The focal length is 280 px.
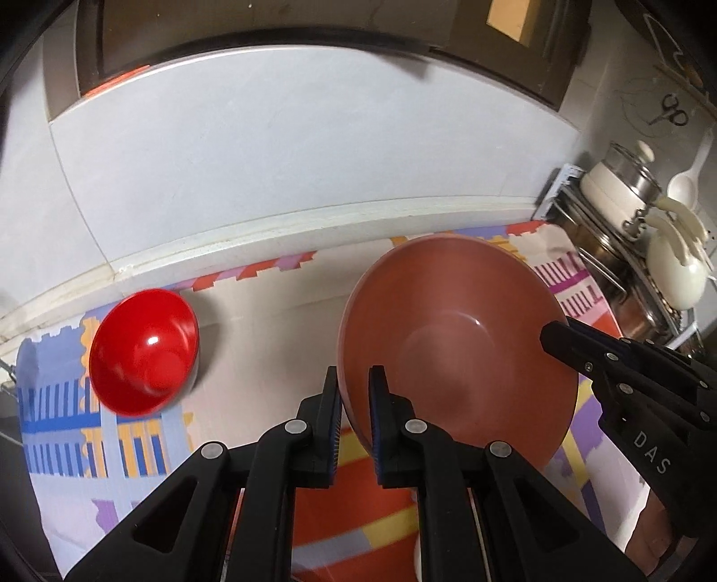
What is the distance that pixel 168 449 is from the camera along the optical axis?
179 mm

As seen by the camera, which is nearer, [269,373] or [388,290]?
[388,290]

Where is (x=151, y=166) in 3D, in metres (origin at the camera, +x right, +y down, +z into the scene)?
(-0.180, -0.122, 0.170)

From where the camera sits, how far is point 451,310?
0.516 ft

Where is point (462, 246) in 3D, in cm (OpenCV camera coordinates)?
(5.9, -3.2, 14.1)

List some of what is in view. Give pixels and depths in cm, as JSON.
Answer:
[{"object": "patterned mat", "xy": [269, 323], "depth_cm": 26.5}, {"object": "brown bowl", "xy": [457, 340], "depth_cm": 15.5}]

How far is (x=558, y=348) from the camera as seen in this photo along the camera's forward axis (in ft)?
0.369

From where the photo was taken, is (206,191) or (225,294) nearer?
(206,191)

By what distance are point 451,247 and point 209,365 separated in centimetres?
22.9

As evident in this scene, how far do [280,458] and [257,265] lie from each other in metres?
0.263

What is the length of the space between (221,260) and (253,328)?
0.289 feet

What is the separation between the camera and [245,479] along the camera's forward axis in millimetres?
63

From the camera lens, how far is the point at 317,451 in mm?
70

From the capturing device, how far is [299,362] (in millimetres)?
249

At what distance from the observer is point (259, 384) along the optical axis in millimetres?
231

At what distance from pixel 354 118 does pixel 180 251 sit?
227 mm

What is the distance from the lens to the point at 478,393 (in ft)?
0.473

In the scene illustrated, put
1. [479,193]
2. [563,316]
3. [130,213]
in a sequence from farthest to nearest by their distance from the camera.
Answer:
[479,193]
[130,213]
[563,316]
